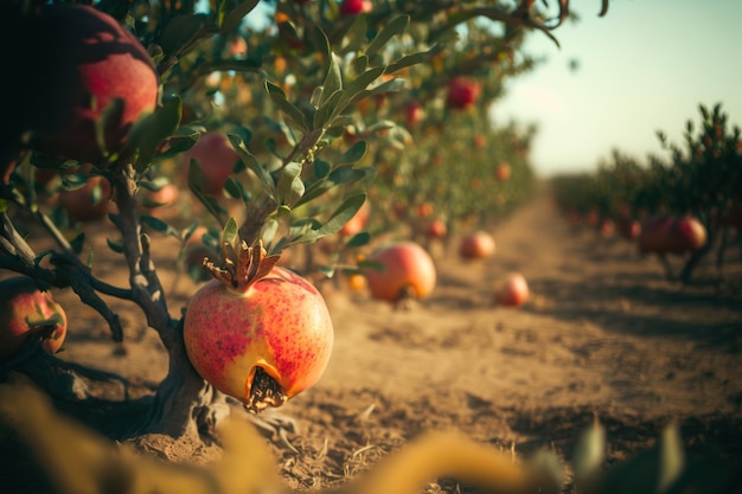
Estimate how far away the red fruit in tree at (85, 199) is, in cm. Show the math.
Edges: (59, 199), (109, 199)
Physical span ≈ 29.5 cm
Span in the image = 109 - 59 = 50 px
Focal length ≈ 470 px
Depth = focal length · physical span / span in the image = 470 · 29.5 / 50 = 277.3 cm
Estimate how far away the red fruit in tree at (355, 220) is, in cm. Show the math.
Edges: (369, 202), (341, 234)
Physical span ≈ 35.4 cm
Span in the image = √((369 - 341)² + (234 - 202)²) = 43 px
Depth = focal length · physical span / span in the image = 470 · 35.4 / 43 = 386.9 cm
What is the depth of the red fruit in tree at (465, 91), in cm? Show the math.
Edges: (446, 93), (480, 93)
Physical span ≈ 26.7 cm
Span in the image = 480 - 446 = 34 px
Depth = focal length · physical span / span in the image = 470 · 26.7 / 34 = 369.1 cm
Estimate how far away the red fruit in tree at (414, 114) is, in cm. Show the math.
Edges: (415, 101), (415, 127)
Physical span ≈ 19.6 cm
Span in the image = 127 - 101 = 26 px
Depth = focal length · physical span / span in the image = 470 · 19.6 / 26 = 354.3 cm
